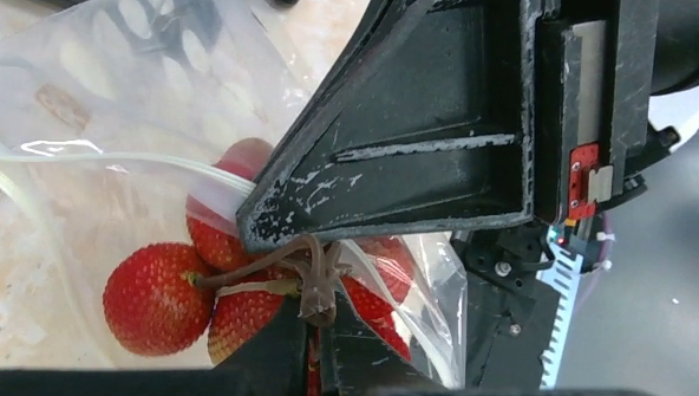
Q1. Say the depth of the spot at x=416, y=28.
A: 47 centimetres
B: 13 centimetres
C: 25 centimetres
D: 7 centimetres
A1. B

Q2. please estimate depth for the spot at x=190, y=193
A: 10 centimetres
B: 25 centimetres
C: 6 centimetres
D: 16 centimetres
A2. D

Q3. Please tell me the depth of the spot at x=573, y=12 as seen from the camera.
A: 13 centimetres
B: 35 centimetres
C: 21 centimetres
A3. A

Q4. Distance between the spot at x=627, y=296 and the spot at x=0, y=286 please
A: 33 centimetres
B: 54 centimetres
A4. B

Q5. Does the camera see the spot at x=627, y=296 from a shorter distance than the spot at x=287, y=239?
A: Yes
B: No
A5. B

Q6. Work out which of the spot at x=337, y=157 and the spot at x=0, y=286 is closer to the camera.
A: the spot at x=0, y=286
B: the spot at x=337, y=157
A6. B

